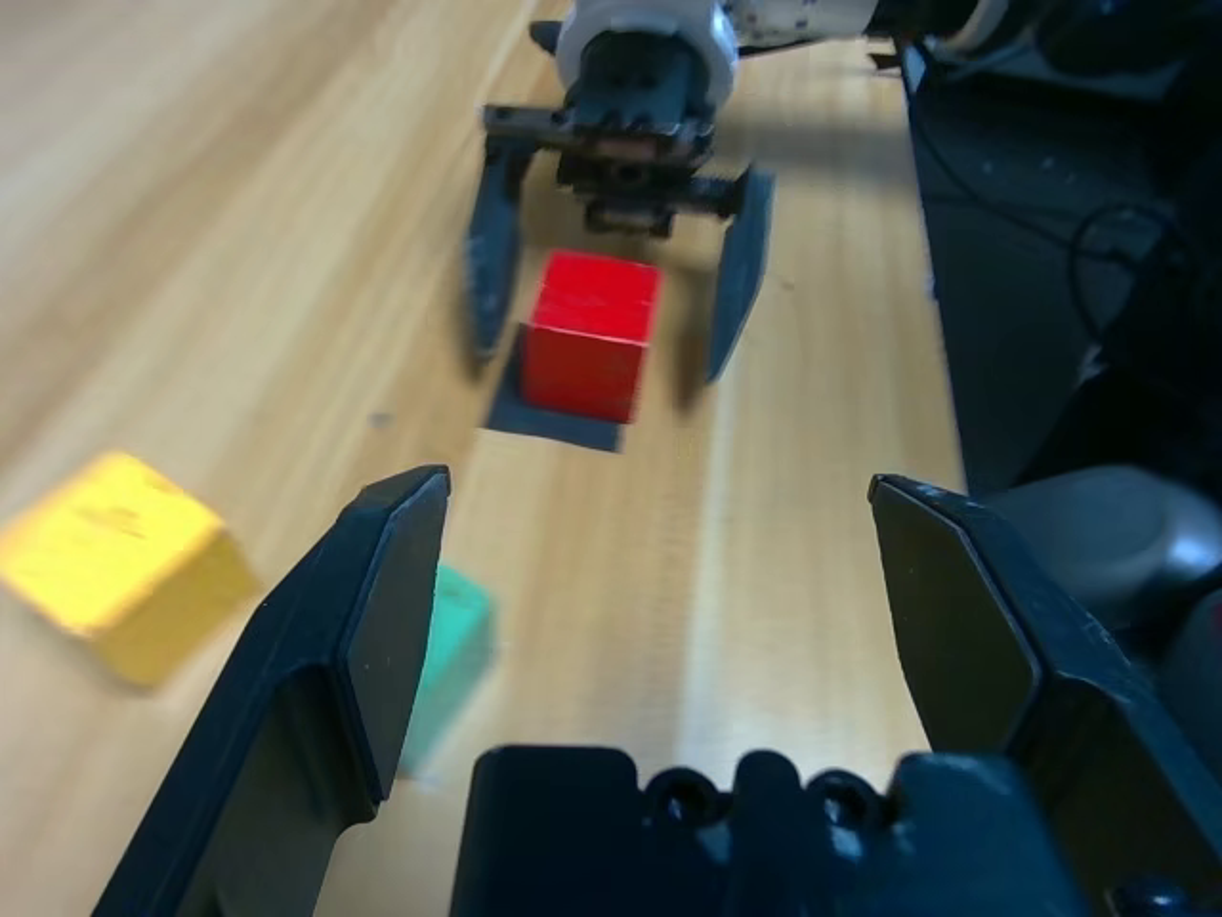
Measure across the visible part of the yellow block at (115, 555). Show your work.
Real span ≈ 5.2 cm
Opposite edges: (54, 492), (199, 641)
Span in the image = sqrt((199 - 54)^2 + (641 - 492)^2) = 208 px
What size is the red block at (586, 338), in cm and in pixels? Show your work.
Real span ≈ 5.4 cm
Opposite edges: (572, 411), (603, 257)
Span in the image = sqrt((603 - 572)^2 + (411 - 257)^2) = 157 px
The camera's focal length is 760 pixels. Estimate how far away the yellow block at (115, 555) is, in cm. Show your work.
Distance = focal length * real span / span in the image = 760 * 5.2 / 208 = 19.0 cm
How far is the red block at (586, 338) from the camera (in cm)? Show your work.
Distance = focal length * real span / span in the image = 760 * 5.4 / 157 = 26.1 cm
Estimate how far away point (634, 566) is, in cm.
23.6
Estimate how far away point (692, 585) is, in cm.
23.4
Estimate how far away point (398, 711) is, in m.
0.094
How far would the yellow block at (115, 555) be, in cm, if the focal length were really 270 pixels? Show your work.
Distance = focal length * real span / span in the image = 270 * 5.2 / 208 = 6.8 cm
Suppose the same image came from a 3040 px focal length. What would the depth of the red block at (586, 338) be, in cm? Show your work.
Distance = focal length * real span / span in the image = 3040 * 5.4 / 157 = 104.6 cm
